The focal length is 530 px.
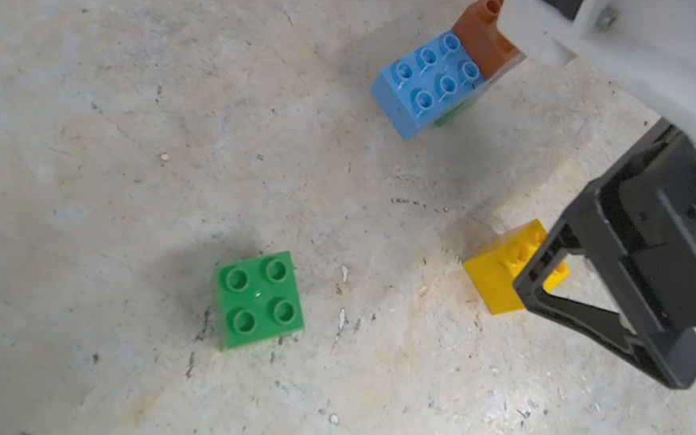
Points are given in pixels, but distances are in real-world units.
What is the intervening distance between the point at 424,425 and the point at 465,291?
6.7cm

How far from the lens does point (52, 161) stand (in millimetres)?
250

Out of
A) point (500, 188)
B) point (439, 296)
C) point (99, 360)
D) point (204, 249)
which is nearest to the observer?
point (99, 360)

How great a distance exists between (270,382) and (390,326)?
6.4 centimetres

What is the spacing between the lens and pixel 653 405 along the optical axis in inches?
12.39

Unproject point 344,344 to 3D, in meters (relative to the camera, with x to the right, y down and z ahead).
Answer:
(0.000, 0.057, 0.270)

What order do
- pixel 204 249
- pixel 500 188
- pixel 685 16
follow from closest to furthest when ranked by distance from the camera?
pixel 685 16, pixel 204 249, pixel 500 188

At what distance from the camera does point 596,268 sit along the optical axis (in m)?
0.16

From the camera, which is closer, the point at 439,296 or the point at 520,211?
the point at 439,296

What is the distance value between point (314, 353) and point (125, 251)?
9.7 centimetres

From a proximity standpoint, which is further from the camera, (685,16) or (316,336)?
(316,336)

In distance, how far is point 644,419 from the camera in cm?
31.1

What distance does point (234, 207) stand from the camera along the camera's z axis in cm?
26.8

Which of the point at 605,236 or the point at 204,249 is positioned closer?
the point at 605,236

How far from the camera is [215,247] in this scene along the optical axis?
0.860 ft

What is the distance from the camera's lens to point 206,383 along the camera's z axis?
0.25 m

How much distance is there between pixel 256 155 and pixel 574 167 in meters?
0.20

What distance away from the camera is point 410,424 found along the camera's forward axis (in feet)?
0.89

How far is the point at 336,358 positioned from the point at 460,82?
0.458 ft

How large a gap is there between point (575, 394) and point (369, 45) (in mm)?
219

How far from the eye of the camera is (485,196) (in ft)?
1.02

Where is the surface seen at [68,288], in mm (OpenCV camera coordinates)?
(-119, 27, 241)

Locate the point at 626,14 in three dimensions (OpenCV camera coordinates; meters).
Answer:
(0.091, -0.062, 0.163)
